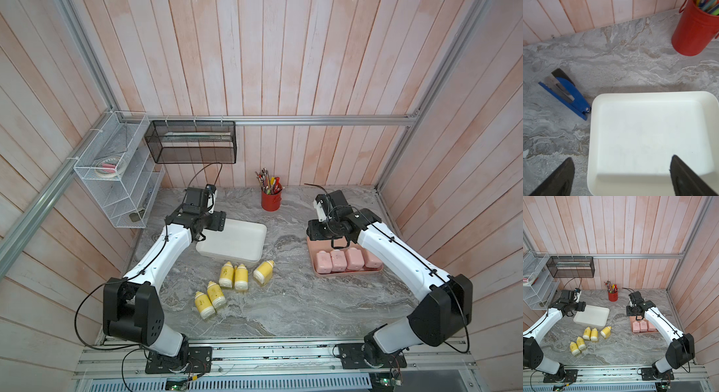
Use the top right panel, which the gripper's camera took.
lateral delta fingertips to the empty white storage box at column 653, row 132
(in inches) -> right: 2.8 inches
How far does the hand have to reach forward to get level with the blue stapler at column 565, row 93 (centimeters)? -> 19.4 centimeters
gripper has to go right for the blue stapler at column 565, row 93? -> no
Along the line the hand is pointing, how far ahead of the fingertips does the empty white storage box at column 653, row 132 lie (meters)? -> 0.136 meters
